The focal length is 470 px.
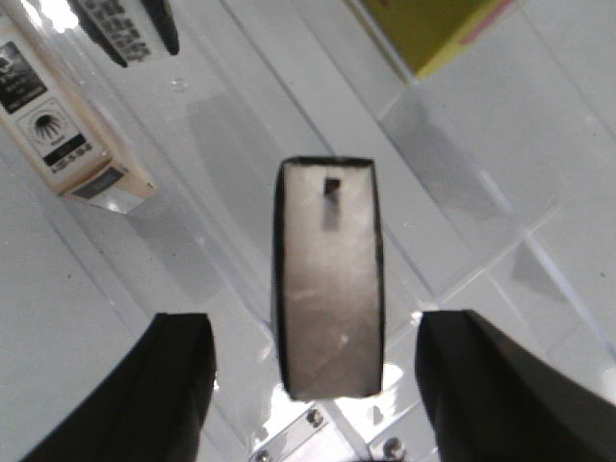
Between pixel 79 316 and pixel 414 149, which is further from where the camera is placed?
pixel 414 149

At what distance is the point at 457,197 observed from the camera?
271mm

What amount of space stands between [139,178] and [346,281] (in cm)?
13.0

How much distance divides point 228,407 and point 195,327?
0.533 feet

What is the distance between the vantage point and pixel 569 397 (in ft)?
0.248

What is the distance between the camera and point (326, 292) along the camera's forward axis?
0.106 m

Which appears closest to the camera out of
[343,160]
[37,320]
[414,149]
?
[343,160]

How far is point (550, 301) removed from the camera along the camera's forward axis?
27.6cm

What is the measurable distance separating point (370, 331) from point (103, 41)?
0.124m

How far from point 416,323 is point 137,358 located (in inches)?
7.75

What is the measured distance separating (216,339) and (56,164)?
0.125m

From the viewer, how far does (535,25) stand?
28.3cm

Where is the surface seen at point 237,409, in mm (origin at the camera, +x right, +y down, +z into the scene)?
(-35, 99, 249)

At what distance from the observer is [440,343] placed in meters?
0.099

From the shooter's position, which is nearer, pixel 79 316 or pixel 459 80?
pixel 79 316

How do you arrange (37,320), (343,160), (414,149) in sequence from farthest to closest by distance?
(414,149) → (37,320) → (343,160)

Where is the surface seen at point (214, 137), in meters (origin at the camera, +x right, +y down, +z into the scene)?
(-0.048, -0.044, 0.253)

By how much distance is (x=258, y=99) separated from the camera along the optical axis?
25.7 cm

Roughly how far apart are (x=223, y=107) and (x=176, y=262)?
86 mm

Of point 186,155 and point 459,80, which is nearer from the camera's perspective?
point 186,155

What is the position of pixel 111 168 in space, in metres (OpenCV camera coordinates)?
(-0.068, -0.018, 0.168)

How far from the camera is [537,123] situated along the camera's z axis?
28.0 centimetres

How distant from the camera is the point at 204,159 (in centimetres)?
25.1
